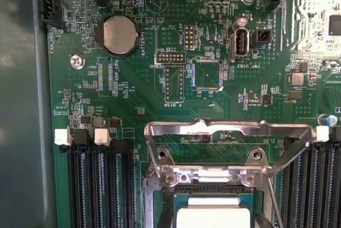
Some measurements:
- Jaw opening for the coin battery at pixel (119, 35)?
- 1.8 cm
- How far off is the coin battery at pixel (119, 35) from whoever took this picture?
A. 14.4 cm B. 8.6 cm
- A
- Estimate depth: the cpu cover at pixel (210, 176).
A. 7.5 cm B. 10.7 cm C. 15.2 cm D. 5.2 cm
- C
